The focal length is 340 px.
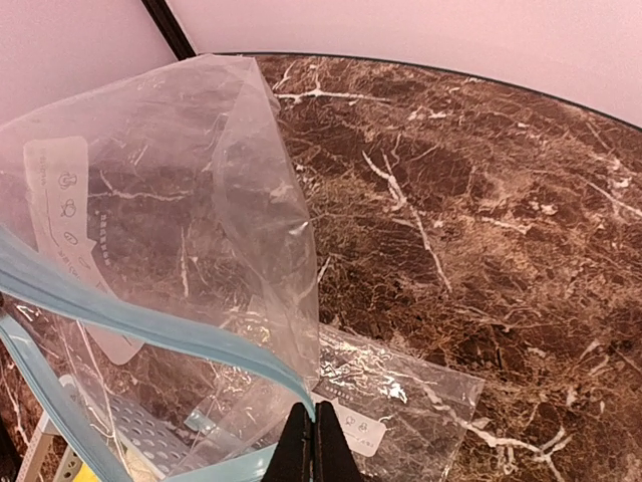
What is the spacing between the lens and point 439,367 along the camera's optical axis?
230 millimetres

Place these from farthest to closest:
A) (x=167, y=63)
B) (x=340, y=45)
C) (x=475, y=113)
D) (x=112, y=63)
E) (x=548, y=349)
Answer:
(x=167, y=63), (x=112, y=63), (x=340, y=45), (x=475, y=113), (x=548, y=349)

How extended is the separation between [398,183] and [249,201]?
0.148 metres

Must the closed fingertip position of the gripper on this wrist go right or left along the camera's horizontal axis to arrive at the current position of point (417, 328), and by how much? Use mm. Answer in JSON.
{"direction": "right", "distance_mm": 81}

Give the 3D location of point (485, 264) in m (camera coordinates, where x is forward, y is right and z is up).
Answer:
(0.258, 0.142, -0.019)

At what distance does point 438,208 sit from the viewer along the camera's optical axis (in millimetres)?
294

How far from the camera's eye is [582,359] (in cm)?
19.6

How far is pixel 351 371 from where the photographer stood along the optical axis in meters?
0.247

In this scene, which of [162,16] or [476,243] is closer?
[476,243]

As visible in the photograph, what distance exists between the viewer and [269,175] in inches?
14.10

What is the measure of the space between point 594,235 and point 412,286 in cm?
18.0

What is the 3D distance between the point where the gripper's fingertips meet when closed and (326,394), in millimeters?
162

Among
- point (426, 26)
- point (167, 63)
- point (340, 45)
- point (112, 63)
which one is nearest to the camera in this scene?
point (426, 26)

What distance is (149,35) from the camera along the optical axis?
0.560 m

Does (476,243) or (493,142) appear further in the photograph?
(493,142)

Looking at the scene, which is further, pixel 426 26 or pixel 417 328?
pixel 426 26

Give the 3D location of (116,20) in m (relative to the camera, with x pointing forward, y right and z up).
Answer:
(0.484, -0.368, 0.418)

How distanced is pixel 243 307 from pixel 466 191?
22.7cm

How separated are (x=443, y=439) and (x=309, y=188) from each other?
0.841ft

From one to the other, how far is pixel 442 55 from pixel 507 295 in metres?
0.326

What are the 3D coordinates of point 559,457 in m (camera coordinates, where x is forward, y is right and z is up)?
(0.169, 0.179, -0.155)

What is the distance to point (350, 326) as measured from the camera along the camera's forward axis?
0.264m

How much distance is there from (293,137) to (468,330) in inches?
10.97

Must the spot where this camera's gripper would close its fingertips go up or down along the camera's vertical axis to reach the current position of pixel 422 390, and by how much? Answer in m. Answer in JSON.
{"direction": "down", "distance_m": 0.056}

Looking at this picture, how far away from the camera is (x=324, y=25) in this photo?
43.9cm

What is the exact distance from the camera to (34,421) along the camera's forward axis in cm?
29.0

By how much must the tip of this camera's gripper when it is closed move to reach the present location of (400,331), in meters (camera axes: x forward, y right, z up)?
(0.158, 0.068, -0.017)
